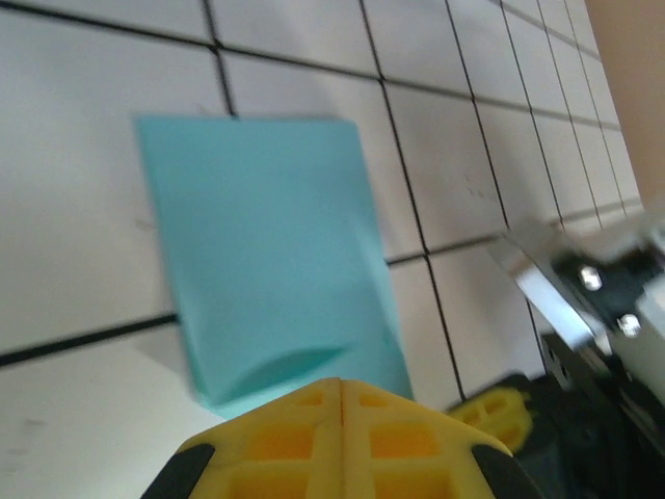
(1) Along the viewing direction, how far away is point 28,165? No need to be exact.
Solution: 11 centimetres
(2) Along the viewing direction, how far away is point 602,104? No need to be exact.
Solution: 52 centimetres
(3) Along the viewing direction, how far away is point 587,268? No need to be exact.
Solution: 12 centimetres
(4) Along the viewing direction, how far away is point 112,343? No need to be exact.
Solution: 12 centimetres
